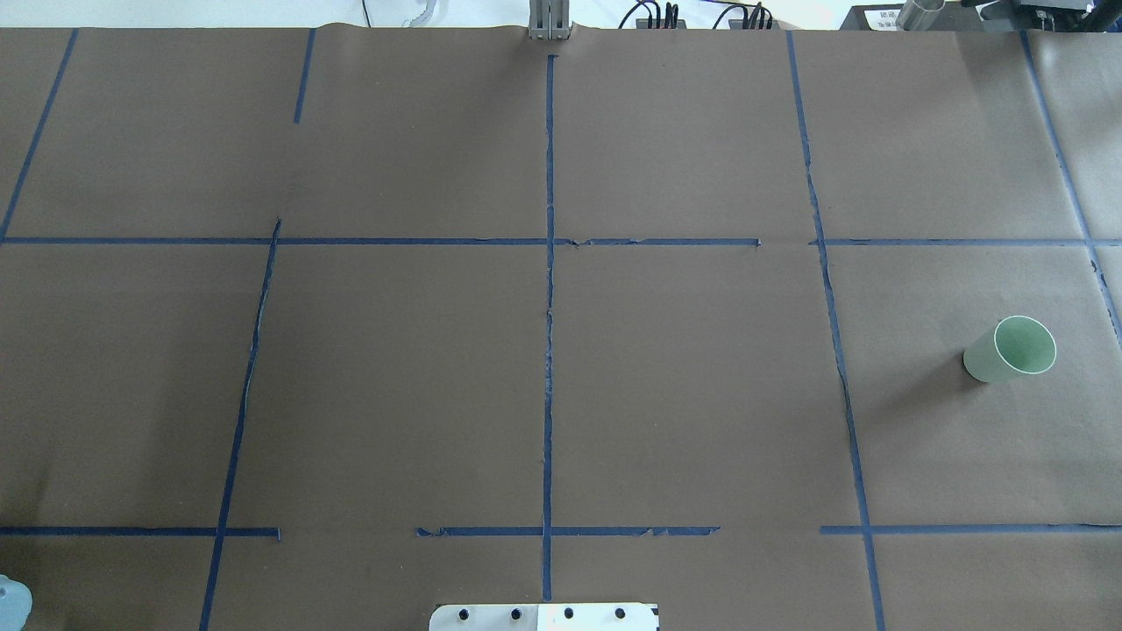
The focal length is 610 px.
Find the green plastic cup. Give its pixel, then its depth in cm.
(1022, 344), 80.0 cm
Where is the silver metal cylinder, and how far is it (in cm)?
(916, 15), 107.6 cm
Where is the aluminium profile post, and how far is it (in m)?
(549, 19), 0.994 m
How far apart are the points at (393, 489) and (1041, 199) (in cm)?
104.2
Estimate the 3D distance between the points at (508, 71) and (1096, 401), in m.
0.98
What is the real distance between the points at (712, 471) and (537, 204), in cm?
45.7
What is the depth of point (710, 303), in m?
0.86
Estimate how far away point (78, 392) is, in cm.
81.1
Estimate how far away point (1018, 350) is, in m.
0.81
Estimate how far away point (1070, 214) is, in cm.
92.2
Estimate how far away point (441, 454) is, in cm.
78.8
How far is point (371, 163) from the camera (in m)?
0.94
